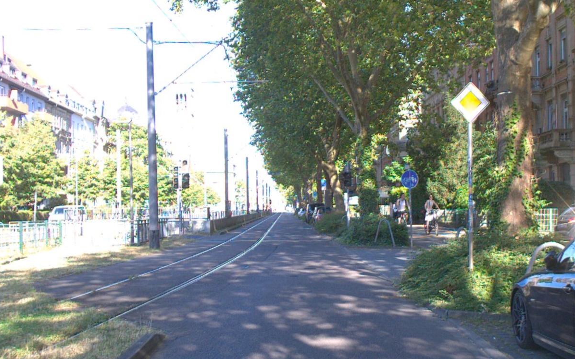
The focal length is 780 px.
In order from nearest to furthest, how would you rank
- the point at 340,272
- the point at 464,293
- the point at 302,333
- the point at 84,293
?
1. the point at 302,333
2. the point at 464,293
3. the point at 84,293
4. the point at 340,272

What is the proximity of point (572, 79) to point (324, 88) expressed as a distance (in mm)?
13287

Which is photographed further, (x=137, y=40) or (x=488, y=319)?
(x=137, y=40)

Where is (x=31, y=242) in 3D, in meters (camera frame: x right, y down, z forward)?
(-8.36, 1.97, 25.67)

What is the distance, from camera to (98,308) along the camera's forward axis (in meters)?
12.4

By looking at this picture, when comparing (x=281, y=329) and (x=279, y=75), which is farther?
(x=279, y=75)

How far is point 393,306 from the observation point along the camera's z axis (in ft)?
40.1

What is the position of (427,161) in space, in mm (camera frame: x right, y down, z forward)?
(8843, -1049, 48639)

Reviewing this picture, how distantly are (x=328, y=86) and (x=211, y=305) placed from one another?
2861cm

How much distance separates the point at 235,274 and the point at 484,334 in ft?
32.4

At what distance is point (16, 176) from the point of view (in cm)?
5909

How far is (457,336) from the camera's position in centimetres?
935

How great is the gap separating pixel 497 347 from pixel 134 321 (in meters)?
4.98

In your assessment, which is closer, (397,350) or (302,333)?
(397,350)

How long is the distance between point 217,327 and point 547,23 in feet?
22.6

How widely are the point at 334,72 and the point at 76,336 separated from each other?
27.7 meters

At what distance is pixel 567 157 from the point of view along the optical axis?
4108 centimetres

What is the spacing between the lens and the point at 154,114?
27.6 m

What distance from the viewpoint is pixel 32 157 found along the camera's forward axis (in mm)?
59307

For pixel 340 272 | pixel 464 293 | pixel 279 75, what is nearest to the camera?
pixel 464 293

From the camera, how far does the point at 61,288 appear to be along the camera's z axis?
15550 mm

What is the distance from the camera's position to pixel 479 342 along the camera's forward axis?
875cm

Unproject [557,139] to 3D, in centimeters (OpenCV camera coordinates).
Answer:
(1448, -207, 4110)
